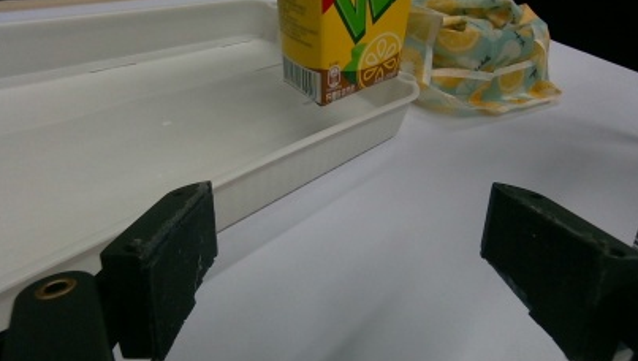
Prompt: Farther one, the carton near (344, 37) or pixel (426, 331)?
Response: I'd go with the carton near (344, 37).

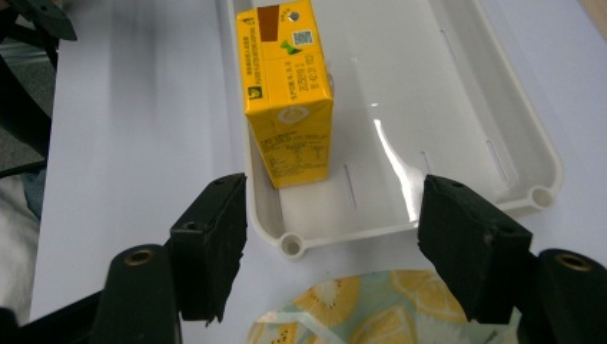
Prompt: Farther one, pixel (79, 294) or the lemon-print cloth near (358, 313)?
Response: I'd go with pixel (79, 294).

